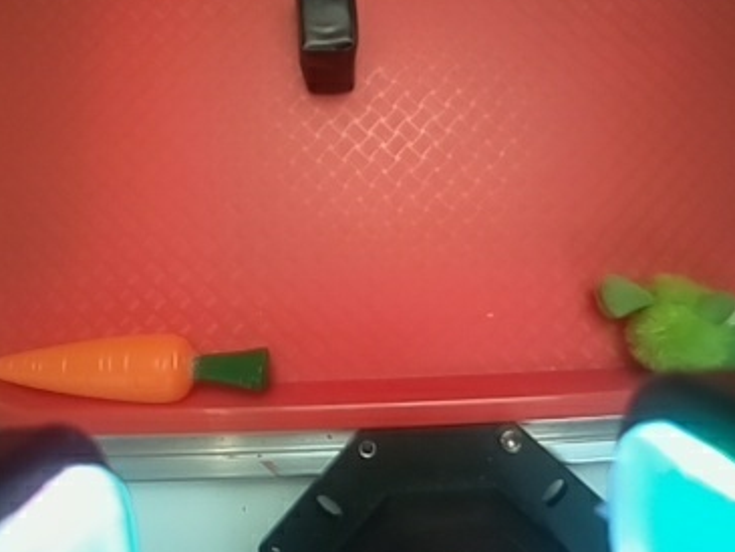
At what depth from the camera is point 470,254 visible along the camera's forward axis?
28.7cm

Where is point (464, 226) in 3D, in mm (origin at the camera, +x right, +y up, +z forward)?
(42, 21, 288)

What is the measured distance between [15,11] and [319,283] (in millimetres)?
186

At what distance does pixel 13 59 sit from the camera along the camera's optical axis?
289 mm

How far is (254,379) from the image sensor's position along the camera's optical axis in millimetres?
272

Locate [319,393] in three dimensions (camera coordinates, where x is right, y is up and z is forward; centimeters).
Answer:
(-2.0, -4.9, 27.9)

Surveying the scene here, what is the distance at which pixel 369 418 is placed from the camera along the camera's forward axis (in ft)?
0.898

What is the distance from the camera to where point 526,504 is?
26.6 centimetres

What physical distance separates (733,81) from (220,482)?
0.290 metres

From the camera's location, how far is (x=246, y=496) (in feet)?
0.936

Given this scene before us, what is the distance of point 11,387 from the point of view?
0.922 ft

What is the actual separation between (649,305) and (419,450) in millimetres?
110

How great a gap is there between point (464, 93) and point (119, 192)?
0.157 metres

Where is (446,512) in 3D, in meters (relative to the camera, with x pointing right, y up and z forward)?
(0.028, -0.086, 0.243)

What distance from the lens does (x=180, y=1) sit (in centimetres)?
29.0

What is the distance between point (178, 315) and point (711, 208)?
0.239 m

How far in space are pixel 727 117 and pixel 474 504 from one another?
0.204m

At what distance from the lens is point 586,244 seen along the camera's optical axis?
0.944ft
